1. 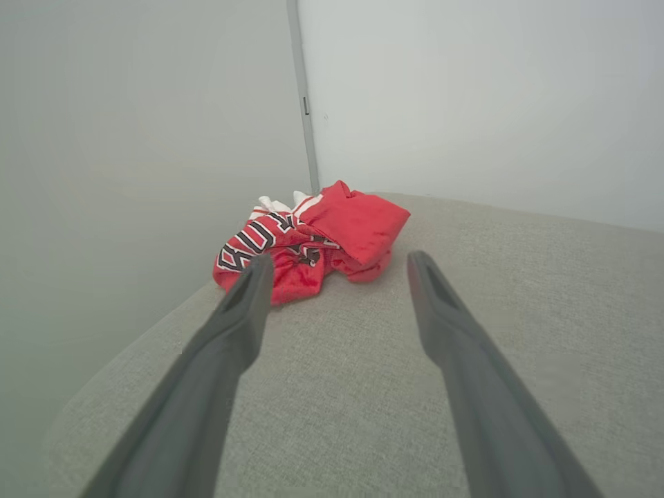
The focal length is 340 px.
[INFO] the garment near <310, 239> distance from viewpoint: 13.6 inches
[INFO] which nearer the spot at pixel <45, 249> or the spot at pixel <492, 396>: The spot at pixel <492, 396>
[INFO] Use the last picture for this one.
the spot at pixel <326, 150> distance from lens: 31.6 inches
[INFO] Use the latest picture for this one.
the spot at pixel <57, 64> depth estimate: 15.6 inches
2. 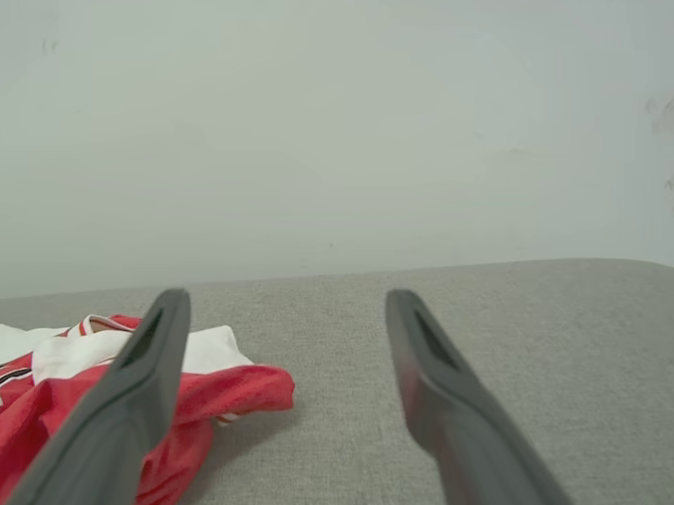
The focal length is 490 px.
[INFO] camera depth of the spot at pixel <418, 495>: 9.6 inches
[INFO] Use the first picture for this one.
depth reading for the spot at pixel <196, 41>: 20.3 inches
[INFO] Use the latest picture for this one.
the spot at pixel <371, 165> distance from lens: 24.7 inches
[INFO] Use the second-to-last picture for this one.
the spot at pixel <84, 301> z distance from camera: 19.1 inches
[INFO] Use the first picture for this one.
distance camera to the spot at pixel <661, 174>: 18.3 inches
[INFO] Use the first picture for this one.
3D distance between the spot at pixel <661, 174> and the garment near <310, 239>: 21.6 inches
